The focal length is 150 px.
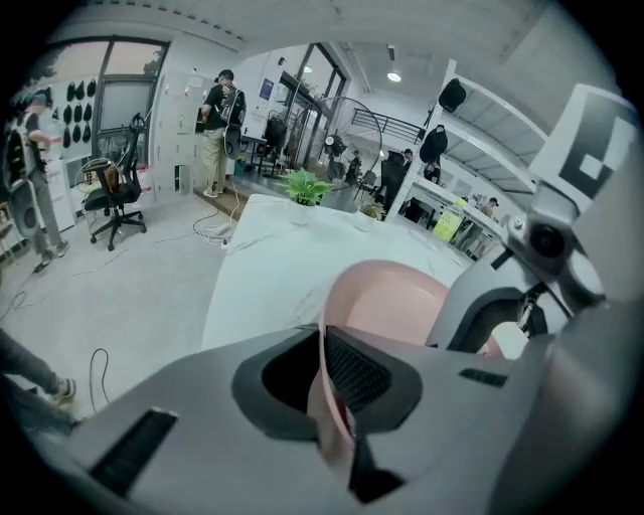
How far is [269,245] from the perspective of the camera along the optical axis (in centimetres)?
21.0

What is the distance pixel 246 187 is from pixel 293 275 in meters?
2.768

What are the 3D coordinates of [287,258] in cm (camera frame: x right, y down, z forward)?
(-4.6, 0.6, 20.2)

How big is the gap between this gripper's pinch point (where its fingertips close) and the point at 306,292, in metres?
0.060

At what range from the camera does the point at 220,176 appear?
77.99 inches

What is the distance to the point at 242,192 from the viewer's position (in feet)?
6.930

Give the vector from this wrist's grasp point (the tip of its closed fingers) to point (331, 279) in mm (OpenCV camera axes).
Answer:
(6, -20, 85)

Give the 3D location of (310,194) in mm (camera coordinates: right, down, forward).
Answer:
(-19, -107, 265)

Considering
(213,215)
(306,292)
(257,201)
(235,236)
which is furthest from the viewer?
(213,215)

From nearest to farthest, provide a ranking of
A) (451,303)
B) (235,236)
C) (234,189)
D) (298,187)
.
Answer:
(451,303), (235,236), (298,187), (234,189)

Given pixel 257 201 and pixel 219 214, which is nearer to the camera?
pixel 257 201

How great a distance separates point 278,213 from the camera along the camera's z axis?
30.9 centimetres

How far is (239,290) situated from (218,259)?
1.429m

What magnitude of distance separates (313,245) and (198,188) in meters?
3.029

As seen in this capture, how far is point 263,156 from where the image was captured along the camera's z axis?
3184mm

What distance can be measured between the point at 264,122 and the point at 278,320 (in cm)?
432.5

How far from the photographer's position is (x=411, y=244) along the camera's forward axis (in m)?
0.443

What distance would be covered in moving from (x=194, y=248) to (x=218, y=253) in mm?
267

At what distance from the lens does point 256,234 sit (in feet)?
0.728

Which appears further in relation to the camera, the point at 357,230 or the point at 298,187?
the point at 357,230

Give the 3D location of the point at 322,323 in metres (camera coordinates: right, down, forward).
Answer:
(0.001, 0.057, 0.115)

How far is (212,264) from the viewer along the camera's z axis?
47.04 inches

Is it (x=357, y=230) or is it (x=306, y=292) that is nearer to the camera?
(x=306, y=292)

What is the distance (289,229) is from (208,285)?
116.3 cm

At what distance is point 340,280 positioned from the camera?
153 mm

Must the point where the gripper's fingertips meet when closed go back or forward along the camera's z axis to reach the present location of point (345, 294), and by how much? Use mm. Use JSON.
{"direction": "forward", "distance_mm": 46}

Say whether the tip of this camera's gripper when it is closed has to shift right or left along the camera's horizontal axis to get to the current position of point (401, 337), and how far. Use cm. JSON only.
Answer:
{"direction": "right", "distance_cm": 8.7}
